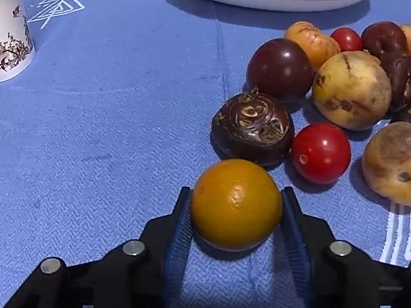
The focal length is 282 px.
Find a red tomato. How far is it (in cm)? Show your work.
Position in the image: (320, 152)
Endpoints: (299, 174), (342, 131)
Span in pixels = √((342 − 299)² + (174 − 131)²) = 61 px
Physical span ≈ 2.9 cm
Distance from the camera = focal length × physical span ÷ span in pixels = 282 × 2.9 ÷ 61 = 13.4 cm
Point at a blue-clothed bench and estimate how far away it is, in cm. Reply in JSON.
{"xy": [80, 122], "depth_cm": 16.0}
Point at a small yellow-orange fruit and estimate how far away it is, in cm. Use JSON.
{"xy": [236, 204], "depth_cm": 9.7}
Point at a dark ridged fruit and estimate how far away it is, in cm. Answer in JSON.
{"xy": [252, 122], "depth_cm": 13.7}
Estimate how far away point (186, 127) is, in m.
0.160
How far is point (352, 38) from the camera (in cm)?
19.0
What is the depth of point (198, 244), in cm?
11.6
